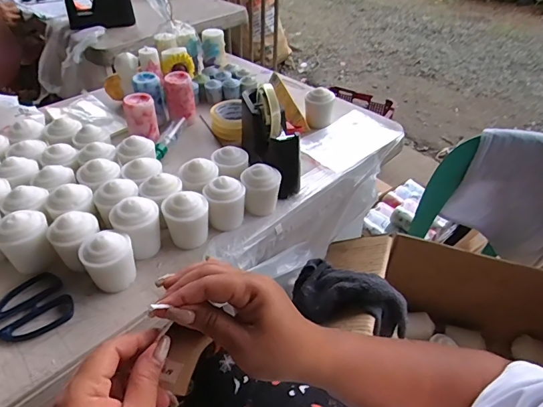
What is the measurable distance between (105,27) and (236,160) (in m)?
0.88

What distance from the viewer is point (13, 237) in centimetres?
46.7

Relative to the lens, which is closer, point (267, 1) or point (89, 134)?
point (89, 134)

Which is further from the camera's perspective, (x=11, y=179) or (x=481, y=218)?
(x=481, y=218)

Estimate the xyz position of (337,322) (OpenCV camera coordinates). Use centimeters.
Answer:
(10.2, 18.4, 61.1)

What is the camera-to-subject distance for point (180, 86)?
0.74 meters

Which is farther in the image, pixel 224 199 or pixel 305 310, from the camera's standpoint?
pixel 305 310

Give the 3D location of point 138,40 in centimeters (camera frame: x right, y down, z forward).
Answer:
(-40.3, -49.5, 120.2)

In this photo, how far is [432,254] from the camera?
30.12 inches

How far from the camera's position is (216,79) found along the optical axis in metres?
0.86

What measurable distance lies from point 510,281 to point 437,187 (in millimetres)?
213

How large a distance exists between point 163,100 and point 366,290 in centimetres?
52.7

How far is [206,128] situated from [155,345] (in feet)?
1.89

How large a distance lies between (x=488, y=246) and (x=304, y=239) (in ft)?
1.36

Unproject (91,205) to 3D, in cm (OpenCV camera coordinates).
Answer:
(-23.8, 0.2, 52.3)

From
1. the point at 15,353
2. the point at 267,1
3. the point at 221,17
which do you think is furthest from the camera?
the point at 267,1

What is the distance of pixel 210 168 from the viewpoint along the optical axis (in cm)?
57.2

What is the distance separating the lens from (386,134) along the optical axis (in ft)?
2.48

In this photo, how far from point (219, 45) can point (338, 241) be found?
0.51 m

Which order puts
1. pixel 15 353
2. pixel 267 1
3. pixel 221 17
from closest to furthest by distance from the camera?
1. pixel 15 353
2. pixel 221 17
3. pixel 267 1

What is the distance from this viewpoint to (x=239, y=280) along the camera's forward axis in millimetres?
287

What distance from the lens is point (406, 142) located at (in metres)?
2.33

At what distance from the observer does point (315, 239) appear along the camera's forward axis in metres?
0.71
